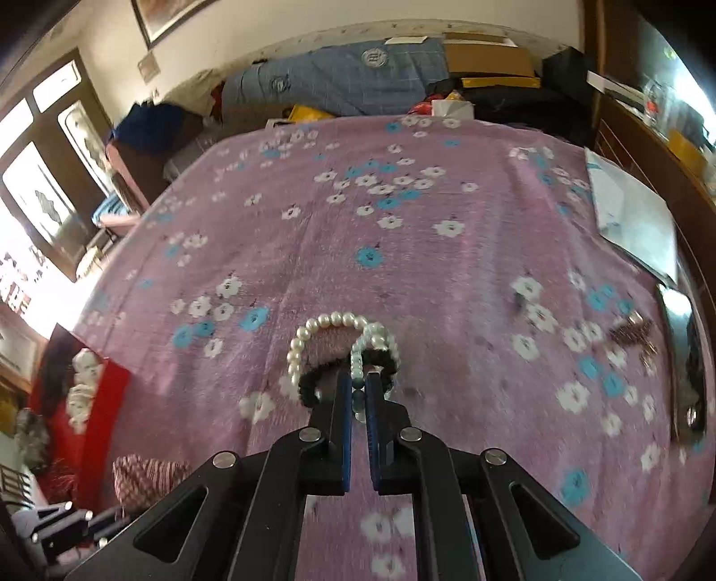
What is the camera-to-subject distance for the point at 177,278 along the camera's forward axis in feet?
0.859

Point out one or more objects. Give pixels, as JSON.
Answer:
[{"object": "pearl bracelet", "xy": [340, 340]}, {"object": "dark phone-like slab", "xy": [685, 358]}, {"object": "white paper sheet", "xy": [636, 224]}, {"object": "black hair tie", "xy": [309, 389]}]

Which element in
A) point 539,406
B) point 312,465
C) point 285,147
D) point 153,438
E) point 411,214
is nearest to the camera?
point 312,465

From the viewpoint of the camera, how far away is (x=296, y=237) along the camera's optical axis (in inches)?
10.03

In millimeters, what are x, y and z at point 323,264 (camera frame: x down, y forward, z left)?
(-37, 230, 25)

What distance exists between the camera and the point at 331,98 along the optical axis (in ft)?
3.619

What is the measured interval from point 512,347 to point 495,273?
6.3 cm

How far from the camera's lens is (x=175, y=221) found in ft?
1.097

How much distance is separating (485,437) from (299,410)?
11.8 centimetres

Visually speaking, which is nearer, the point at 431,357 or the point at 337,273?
the point at 431,357

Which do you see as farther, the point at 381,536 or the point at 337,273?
the point at 337,273

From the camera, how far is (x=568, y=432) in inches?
4.83

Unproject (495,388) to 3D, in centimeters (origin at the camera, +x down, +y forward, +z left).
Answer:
(5.0, 15.1, -8.9)

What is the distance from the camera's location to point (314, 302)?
210mm

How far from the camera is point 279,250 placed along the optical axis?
25.0cm

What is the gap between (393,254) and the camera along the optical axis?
22.2 cm

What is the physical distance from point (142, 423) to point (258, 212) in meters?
0.257

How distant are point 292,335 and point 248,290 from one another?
2.64 inches
